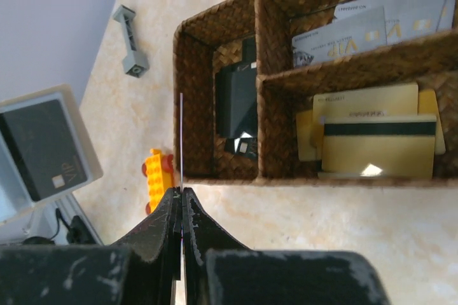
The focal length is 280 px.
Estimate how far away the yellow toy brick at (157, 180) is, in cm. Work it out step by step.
Physical span: about 3.8 cm
Opposite edges: (148, 181), (173, 180)
Span in pixels = sqrt((173 - 148)^2 + (181 - 180)^2) = 25 px
Depth = focal length * physical span / span in pixels = 280 * 3.8 / 25 = 42.6 cm
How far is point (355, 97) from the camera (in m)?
0.261
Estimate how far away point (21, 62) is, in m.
0.570
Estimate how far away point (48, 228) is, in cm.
70.7
